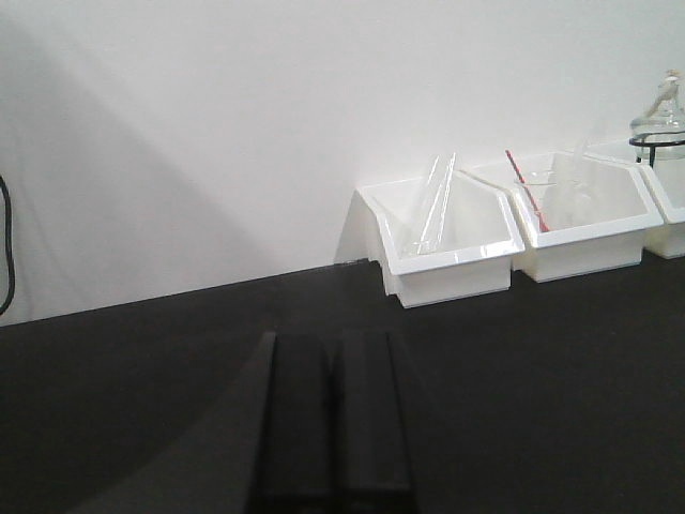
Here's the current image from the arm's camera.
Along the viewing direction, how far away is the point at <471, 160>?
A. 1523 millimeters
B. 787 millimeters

B. 787 millimeters

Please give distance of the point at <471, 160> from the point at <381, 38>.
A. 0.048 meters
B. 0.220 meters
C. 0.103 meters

B. 0.220 meters

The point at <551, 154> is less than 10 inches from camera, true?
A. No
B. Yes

A. No

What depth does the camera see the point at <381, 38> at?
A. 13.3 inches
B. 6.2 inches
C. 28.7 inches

C. 28.7 inches

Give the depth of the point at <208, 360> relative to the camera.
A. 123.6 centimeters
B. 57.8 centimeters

B. 57.8 centimeters

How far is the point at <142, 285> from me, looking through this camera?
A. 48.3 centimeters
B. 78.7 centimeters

B. 78.7 centimeters

